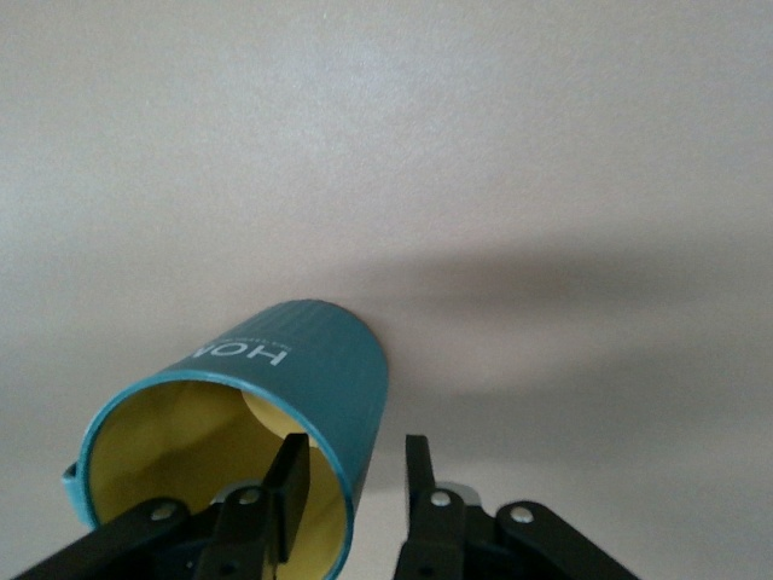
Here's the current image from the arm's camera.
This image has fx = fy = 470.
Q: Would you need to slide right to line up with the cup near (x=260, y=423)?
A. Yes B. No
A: B
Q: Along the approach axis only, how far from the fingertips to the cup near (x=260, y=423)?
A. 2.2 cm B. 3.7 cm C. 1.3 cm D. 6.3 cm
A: D
